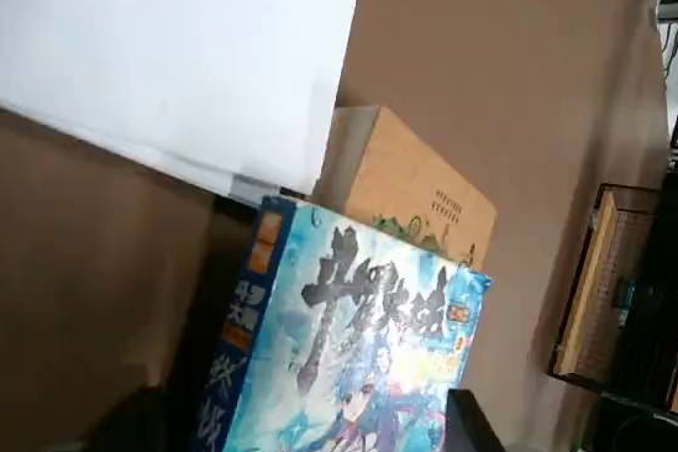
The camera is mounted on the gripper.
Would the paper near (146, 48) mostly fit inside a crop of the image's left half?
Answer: yes
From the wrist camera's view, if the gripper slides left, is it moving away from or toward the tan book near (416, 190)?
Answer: away from
